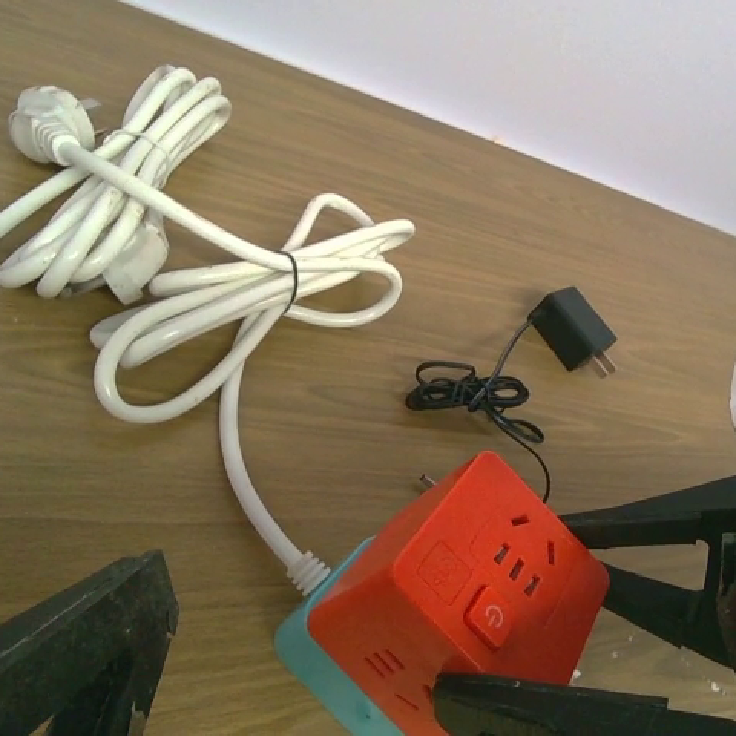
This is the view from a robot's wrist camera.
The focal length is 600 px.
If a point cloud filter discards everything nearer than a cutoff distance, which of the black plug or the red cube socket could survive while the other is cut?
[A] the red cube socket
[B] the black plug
[B]

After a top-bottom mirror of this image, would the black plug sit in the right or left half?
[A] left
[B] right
[B]

